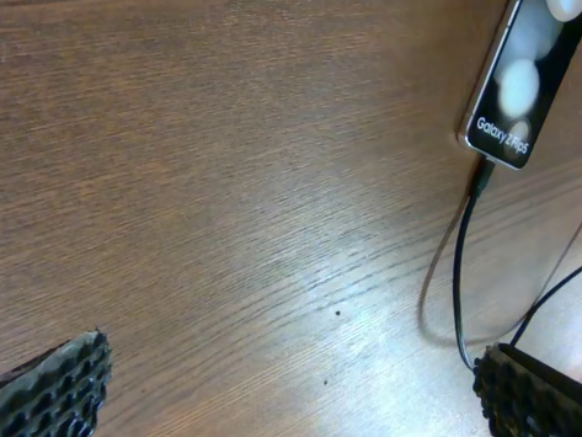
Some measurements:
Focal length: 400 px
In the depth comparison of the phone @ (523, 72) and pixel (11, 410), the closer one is pixel (11, 410).
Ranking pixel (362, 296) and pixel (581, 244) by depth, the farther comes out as pixel (581, 244).
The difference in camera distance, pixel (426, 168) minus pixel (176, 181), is 2.6 inches.
